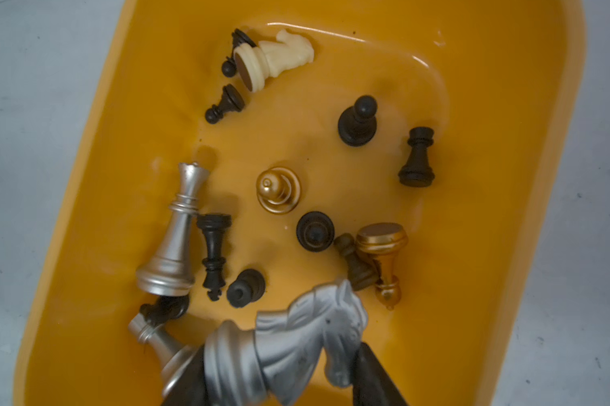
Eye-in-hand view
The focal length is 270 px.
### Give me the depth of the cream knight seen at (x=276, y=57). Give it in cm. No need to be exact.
15 centimetres.

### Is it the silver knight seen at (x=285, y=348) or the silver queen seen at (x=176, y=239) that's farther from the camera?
The silver queen.

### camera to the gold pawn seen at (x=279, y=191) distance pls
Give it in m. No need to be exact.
0.14 metres.

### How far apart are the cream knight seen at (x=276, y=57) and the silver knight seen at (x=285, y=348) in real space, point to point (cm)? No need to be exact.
13 centimetres.

